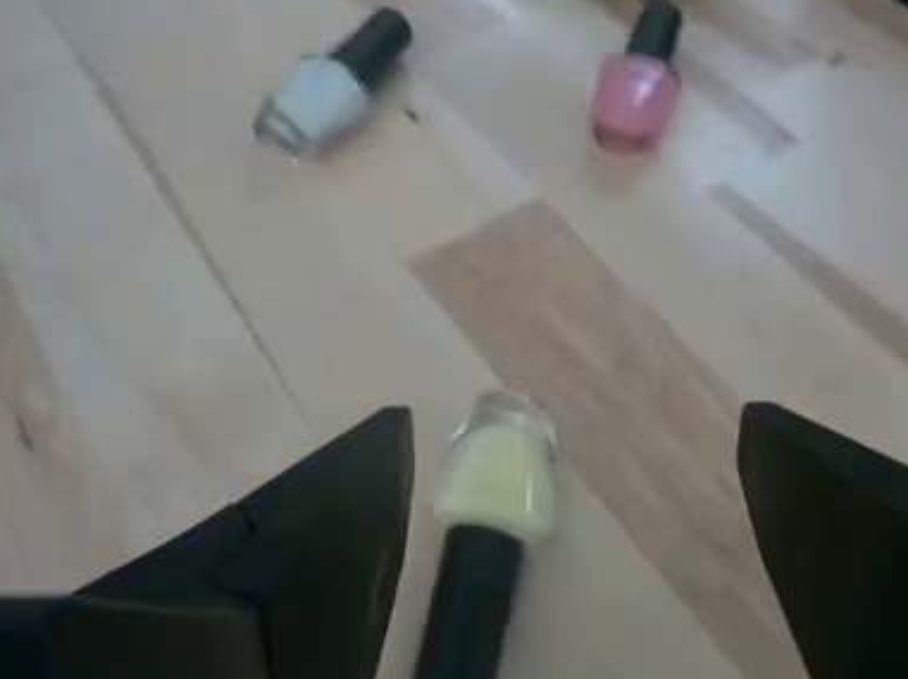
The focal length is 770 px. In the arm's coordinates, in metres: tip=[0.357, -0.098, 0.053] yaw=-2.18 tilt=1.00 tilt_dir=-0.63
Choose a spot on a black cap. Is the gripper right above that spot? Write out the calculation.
Black cap: at (475, 577)
Going straight down, the gripper lands at: (552, 584)
Offset right in the picture ≈ -0.016 m
Offset up in the picture ≈ -0.004 m
Picture right, in the arm's axes = (cos(yaw), sin(yaw)) = (cos(-2.18), sin(-2.18)) = (-0.572, -0.820)
Picture up, in the arm's axes = (-sin(yaw), cos(yaw)) = (0.820, -0.572)
Move = offset right × picture right + offset up × picture up = -0.016 × (-0.572, -0.820) + (-0.004) × (0.820, -0.572) = (0.006, 0.015) m
New position = tip + move = (0.357, -0.098) + (0.006, 0.015) = (0.363, -0.083) m
Length of the move = √(0.006² + 0.015²) = 0.016 m
Lined up (within 0.02 m)? 0.016 < 0.02, so yes
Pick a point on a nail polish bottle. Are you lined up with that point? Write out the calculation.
Nail polish bottle: at (315, 108)
Going straight down, the gripper lands at: (552, 584)
Offset right in the picture ≈ -0.067 m
Offset up in the picture ≈ 0.133 m
Picture right, in the arm's axes = (cos(yaw), sin(yaw)) = (cos(-2.18), sin(-2.18)) = (-0.572, -0.820)
Picture up, in the arm's axes = (-sin(yaw), cos(yaw)) = (0.820, -0.572)
Move = offset right × picture right + offset up × picture up = -0.067 × (-0.572, -0.820) + 0.133 × (0.820, -0.572) = (0.147, -0.021) m
New position = tip + move = (0.357, -0.098) + (0.147, -0.021) = (0.504, -0.119) m
Length of the move = √(0.147² + (-0.021)²) = 0.148 m
Lined up (within 0.02 m)? 0.148 ≥ 0.02, so no
